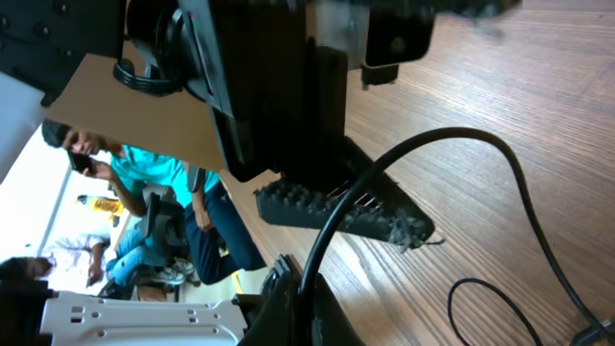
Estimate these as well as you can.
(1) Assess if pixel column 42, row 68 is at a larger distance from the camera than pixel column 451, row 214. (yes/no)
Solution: no
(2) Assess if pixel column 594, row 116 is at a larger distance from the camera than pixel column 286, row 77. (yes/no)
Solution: yes
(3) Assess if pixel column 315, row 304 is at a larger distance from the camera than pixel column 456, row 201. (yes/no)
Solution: no
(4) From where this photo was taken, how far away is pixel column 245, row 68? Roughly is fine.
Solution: Maybe 0.11 m.
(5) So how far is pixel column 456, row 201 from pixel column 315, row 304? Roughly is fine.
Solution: My estimate is 0.36 m.
